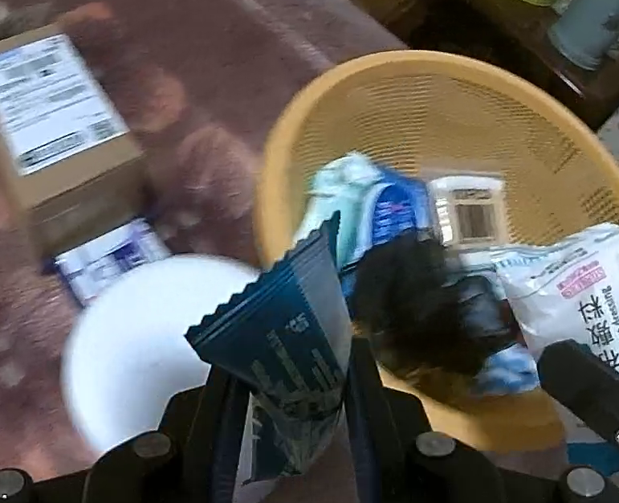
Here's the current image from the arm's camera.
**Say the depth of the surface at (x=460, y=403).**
~30.4 centimeters

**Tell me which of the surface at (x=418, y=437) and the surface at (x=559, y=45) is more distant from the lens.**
the surface at (x=559, y=45)

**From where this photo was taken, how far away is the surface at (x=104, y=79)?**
~39.8 centimeters

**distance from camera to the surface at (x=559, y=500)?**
~6.5 centimeters

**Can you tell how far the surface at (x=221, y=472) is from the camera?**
~8.0 centimeters

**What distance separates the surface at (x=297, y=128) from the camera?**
~28.2 centimeters

